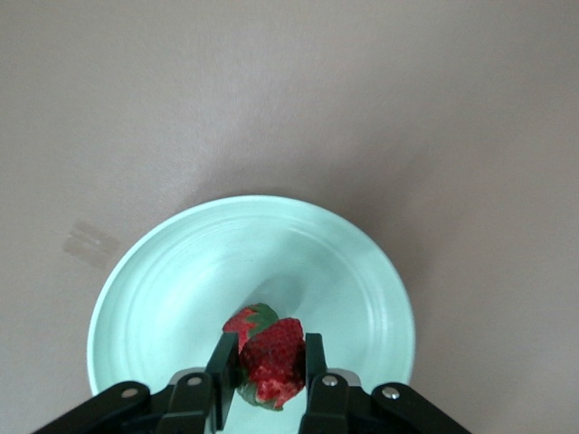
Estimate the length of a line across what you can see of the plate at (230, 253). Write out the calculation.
True size: about 18.2 cm
Edge pixels: (100, 295), (406, 292)
Apparent size = sqrt((406 - 100)^2 + (295 - 292)^2) = 306 px
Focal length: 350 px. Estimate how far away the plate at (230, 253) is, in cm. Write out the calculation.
Distance = focal length * true size / apparent size = 350 * 18.2 / 306 = 20.8 cm
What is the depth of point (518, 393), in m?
0.267
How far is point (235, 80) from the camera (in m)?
0.217
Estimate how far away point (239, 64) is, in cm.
21.6
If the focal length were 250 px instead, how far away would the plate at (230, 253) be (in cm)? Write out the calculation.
Distance = focal length * true size / apparent size = 250 * 18.2 / 306 = 14.9 cm
